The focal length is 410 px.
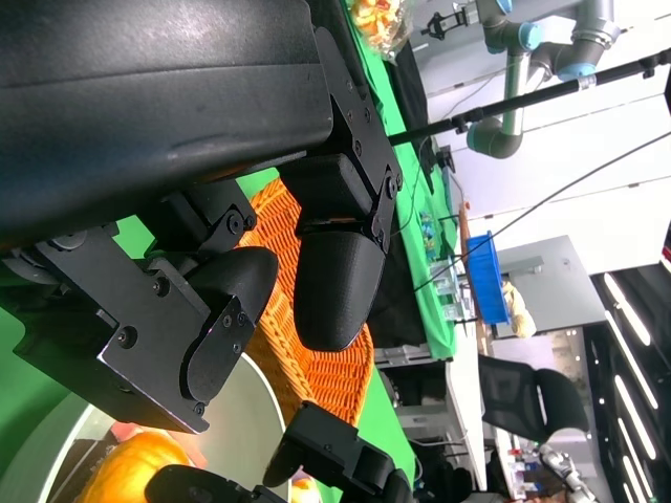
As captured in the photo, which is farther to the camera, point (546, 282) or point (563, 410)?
point (563, 410)

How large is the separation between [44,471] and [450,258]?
1053mm

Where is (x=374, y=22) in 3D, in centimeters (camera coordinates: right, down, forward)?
(6.7, -48.5, 85.8)

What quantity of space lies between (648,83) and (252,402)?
87.36 inches

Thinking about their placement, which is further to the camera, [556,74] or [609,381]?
[609,381]

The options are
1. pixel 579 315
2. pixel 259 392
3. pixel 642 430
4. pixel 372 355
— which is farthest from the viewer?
pixel 642 430

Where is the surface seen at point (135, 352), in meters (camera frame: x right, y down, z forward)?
(-0.041, 0.020, 0.080)

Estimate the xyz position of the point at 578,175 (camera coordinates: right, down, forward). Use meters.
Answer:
(1.177, -0.388, 2.040)

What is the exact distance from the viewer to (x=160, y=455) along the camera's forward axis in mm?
223

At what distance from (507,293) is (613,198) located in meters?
1.291

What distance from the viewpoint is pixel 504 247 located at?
2313 mm

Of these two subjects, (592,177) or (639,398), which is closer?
(592,177)

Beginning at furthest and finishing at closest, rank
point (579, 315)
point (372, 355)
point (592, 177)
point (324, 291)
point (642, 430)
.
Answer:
point (642, 430), point (592, 177), point (579, 315), point (372, 355), point (324, 291)

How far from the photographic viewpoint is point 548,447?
2239mm

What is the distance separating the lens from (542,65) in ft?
5.002

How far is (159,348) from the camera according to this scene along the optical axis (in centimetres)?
8.6

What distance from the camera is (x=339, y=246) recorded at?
118 millimetres

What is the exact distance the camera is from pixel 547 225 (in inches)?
86.79

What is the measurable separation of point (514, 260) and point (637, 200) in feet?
3.057

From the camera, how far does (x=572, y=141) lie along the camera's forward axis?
1.972m

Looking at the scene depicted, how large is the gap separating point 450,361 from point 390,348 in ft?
0.605

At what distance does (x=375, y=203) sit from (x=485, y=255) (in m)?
1.110

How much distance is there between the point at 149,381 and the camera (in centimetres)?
8.2
